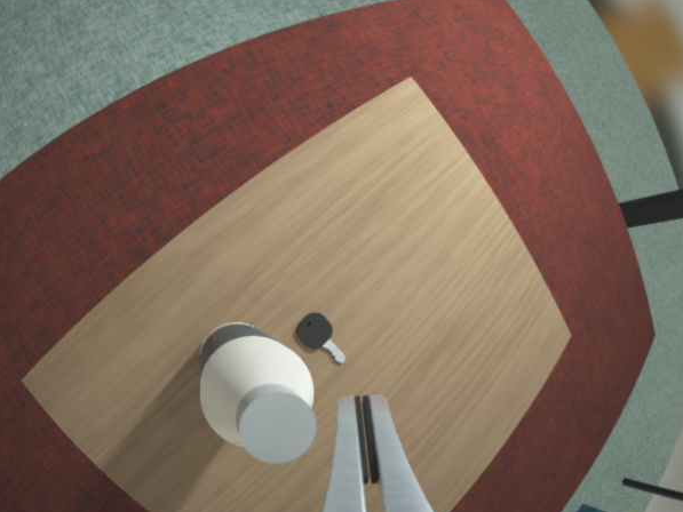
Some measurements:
If I'm looking through this camera, how far away is the bottle at pixel <264, 408>?
1) 12.3 centimeters
2) 22.9 centimeters
3) 79.0 centimeters
4) 42.6 centimeters
1)
how far apart the bottle at pixel <264, 408> and the key at pixel <318, 334>
1) 16.5 centimeters
2) 7.9 centimeters
1)
How far is it from the point at <275, 490> over to the point at <378, 217>?
1) 26.0 centimeters
2) 12.7 centimeters
1)
How far from the camera would you say the point at <550, 162> is?
1) 28.4 centimeters
2) 18.2 centimeters
3) 44.2 centimeters
4) 68.9 centimeters
3)
